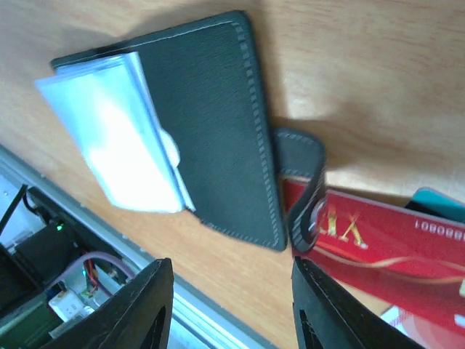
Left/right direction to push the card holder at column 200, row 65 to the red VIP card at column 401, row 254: right.
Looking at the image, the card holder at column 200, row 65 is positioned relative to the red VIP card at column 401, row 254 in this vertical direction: up.
